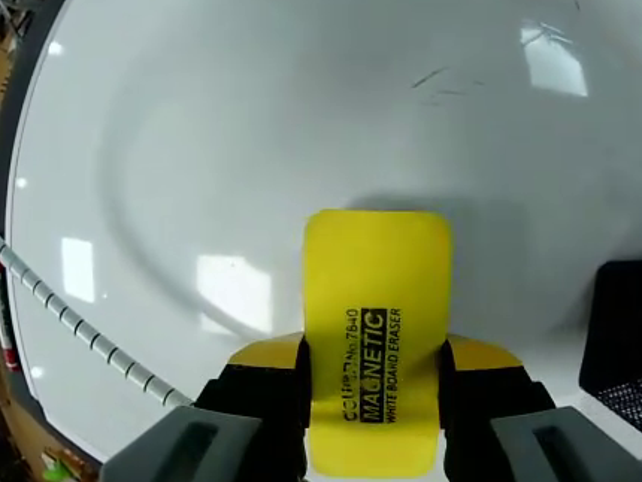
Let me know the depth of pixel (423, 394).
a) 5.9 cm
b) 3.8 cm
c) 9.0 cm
c
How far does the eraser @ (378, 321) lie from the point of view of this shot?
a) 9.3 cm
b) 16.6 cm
a
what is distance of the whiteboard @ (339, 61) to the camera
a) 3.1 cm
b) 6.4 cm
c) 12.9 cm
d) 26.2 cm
c
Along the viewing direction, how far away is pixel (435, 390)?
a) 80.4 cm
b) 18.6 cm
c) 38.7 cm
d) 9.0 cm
d
